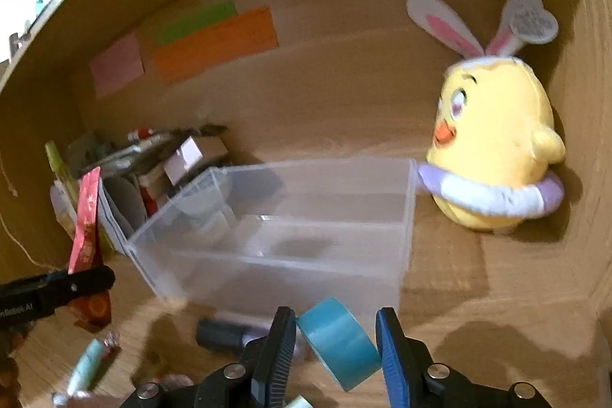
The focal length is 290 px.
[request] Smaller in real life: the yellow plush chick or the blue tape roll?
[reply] The blue tape roll.
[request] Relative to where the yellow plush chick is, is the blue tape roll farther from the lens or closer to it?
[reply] Closer.
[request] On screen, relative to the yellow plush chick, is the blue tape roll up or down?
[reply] Down.
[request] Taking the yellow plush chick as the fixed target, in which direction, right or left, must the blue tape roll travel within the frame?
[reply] Right.
